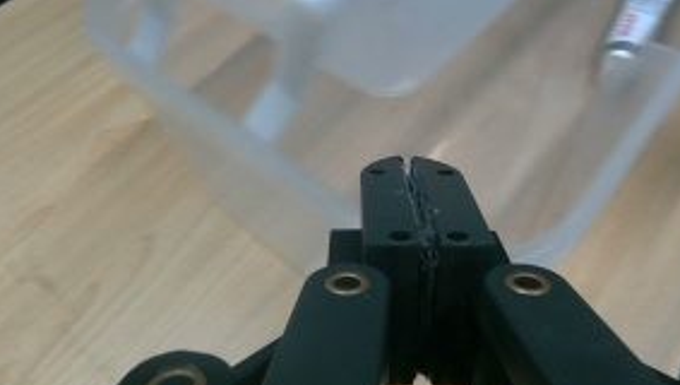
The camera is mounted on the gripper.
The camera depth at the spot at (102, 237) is 25.6 centimeters.
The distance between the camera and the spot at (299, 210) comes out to 24.9 centimeters.
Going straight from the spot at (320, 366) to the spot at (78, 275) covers 22.0 centimeters.
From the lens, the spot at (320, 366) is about 6.1 centimeters away.
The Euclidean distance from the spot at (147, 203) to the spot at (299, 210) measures 7.8 centimeters.
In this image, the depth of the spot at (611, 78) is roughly 25.0 centimeters.
